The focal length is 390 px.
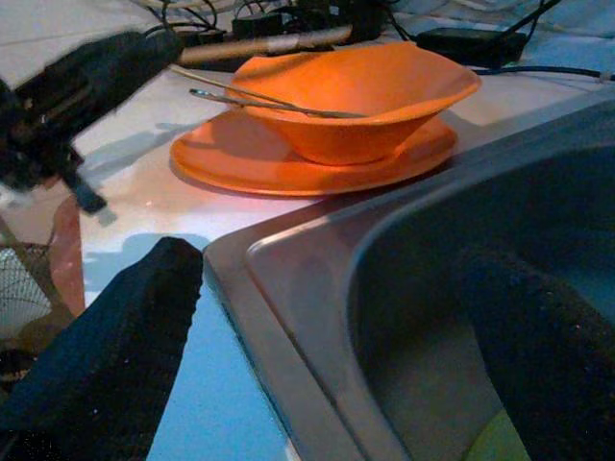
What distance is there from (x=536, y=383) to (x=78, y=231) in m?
0.29

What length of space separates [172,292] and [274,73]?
313mm

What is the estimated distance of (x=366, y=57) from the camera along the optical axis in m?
0.36

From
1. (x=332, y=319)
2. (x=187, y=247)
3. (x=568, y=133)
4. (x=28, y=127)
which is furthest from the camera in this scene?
(x=568, y=133)

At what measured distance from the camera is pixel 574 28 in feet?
1.44

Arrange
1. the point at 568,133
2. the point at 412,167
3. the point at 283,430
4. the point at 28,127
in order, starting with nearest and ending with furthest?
the point at 283,430 < the point at 28,127 < the point at 412,167 < the point at 568,133

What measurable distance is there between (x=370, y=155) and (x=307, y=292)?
12.4 cm

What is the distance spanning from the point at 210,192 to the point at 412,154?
0.526 feet

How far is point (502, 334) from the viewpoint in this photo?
8.1 centimetres

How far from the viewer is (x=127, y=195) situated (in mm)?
307

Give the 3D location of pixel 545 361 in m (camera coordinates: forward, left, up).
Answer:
(0.069, -0.043, -0.024)

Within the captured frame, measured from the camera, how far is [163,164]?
0.34 metres

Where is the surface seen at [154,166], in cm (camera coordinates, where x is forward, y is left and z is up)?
(34.4, 13.7, 5.6)

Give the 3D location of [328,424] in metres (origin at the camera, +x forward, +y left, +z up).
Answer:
(0.145, -0.008, -0.074)

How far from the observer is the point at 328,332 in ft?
0.60

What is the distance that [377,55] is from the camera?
358 mm

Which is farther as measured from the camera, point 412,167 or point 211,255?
point 412,167

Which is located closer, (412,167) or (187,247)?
(187,247)

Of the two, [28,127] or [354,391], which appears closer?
[354,391]

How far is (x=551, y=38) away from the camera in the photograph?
460mm

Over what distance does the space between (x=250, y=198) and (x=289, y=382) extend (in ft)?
0.50

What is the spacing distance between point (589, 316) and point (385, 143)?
21.5cm

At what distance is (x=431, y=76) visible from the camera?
315 mm
